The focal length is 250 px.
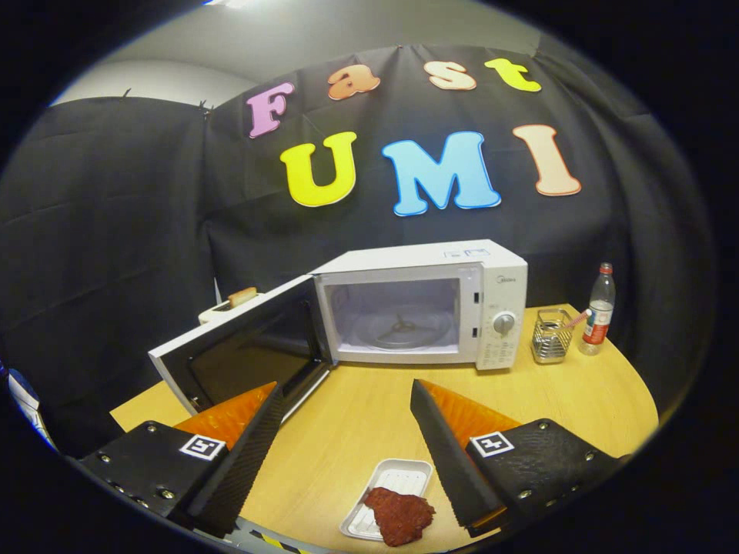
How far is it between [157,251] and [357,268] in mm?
850

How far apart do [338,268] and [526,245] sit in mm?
562

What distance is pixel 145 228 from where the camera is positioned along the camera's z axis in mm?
661

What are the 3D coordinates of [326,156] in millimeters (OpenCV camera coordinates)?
(-148, -505, 810)

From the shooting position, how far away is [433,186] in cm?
71.9

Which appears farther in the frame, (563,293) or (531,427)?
(563,293)

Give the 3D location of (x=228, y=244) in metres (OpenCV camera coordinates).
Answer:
(-0.607, -0.170, 0.964)

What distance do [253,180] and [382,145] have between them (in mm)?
548

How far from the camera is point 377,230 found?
81.9 centimetres

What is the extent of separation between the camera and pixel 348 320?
21.95 inches

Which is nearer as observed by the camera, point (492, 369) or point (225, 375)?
point (225, 375)

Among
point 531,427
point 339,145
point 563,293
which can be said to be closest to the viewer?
point 531,427

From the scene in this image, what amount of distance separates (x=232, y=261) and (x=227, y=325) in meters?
0.842

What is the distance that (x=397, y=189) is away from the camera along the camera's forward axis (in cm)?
76.4

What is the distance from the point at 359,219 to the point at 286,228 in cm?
28.9

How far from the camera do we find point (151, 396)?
367 mm

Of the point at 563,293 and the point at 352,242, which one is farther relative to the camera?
the point at 352,242

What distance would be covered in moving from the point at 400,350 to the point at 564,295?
1.901 feet

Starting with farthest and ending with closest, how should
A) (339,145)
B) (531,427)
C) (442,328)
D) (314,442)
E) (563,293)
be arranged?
(339,145) → (563,293) → (442,328) → (314,442) → (531,427)

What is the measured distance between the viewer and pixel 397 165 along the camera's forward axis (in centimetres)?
73.9

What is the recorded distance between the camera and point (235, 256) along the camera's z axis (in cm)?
97.3

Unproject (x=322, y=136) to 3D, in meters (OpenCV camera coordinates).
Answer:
(-0.159, -0.605, 0.793)

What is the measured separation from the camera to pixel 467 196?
68.9cm
